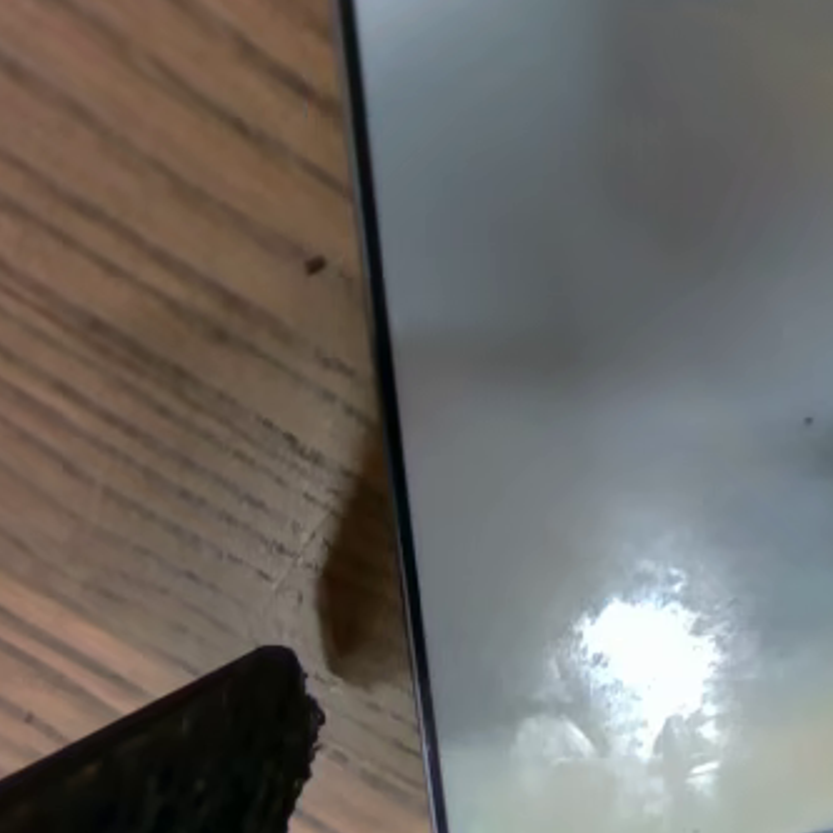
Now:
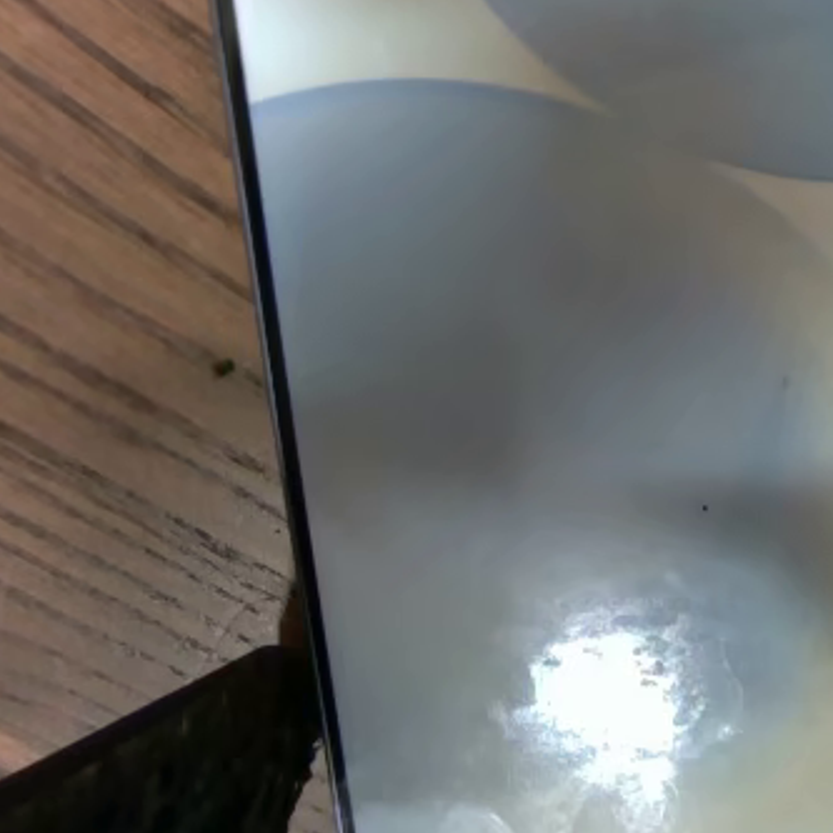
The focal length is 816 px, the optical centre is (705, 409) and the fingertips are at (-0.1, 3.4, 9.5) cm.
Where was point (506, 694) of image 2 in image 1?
[590, 608]
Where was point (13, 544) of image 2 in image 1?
[108, 442]
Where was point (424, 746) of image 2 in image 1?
[506, 654]
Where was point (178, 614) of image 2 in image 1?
[266, 518]
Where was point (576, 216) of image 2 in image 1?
[686, 109]
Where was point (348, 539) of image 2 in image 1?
[437, 445]
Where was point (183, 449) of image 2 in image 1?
[273, 350]
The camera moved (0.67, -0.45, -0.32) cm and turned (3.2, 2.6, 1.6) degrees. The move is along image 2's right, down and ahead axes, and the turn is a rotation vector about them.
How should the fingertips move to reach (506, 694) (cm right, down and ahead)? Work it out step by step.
Match in image 1: (590, 608)
Lens distortion: small
Corrected for the turn = (590, 608) rotated by (-3.2, -2.6, -1.6) degrees = (556, 662)
Disparity in x = 556 − 506 = 50 px
Pixels from centre = 556 − 705 = -149 px
Depth = (focal length × move right − pixels from centre × move ahead) ÷ disparity = (816 × 0.67 − (-149) × (-0.32)) ÷ 50 = (546.72 − 47.68) ÷ 50 = 499.04 ÷ 50 = 10.0 cm
Right of the camera = (x − centre x) × depth ÷ focal length = (506 − 705) × 10.0 ÷ 816 = -2.4 cm
Down from the camera = (y − centre y) × depth ÷ focal length = (694 − 409) × 10.0 ÷ 816 = 3.5 cm
Offset = (right, down, depth) − fingertips = (-2.4, 3.5, 10.0) − (-0.1, 3.4, 9.5) = (-2.3, 0.1, 0.5) cm
If I closed now, would that point be between the fingertips? maybe
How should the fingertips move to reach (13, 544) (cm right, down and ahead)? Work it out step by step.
Match in image 1: (108, 442)
Lens distortion: small
Corrected for the turn = (108, 442) rotated by (-3.2, -2.6, -1.6) degrees = (48, 508)
Disparity in y = 508 − 544 = -36 px
Pixels from centre = 508 − 409 = 99 px
Depth = (focal length × move down − pixels from centre × move ahead) ÷ disparity = (816 × (-0.45) − 99 × (-0.32)) ÷ (-36) = (-367.2 − (-31.68)) ÷ (-36) = -335.52 ÷ (-36) = 9.3 cm
Right of the camera = (x − centre x) × depth ÷ focal length = (13 − 705) × 9.3 ÷ 816 = -7.9 cm
Down from the camera = (y − centre y) × depth ÷ focal length = (544 − 409) × 9.3 ÷ 816 = 1.5 cm
Offset = (right, down, depth) − fingertips = (-7.9, 1.5, 9.3) − (-0.1, 3.4, 9.5) = (-7.8, -1.9, -0.2) cm
If I closed now, would that point be between the fingertips? no
